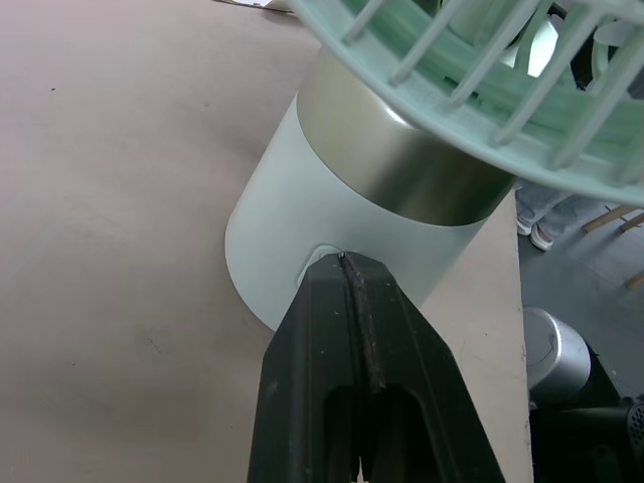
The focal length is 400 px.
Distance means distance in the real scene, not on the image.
| line length the spot at pixel (x=112, y=93) to the spot at pixel (x=422, y=53) | 15.7 centimetres |
| depth of the spot at pixel (x=615, y=431) | 24.2 centimetres |
| the spot at pixel (x=226, y=131) z distance from camera | 18.5 centimetres |
| measured distance the spot at pixel (x=226, y=131) to the spot at pixel (x=615, y=431) | 28.4 centimetres |
| depth reading for the spot at pixel (x=161, y=232) | 13.8 centimetres |
| camera-to-spot at pixel (x=112, y=93) distance | 17.2 centimetres |
| measured depth of the spot at pixel (x=110, y=429) | 9.8 centimetres |
| the spot at pixel (x=422, y=53) depth value | 6.3 centimetres |
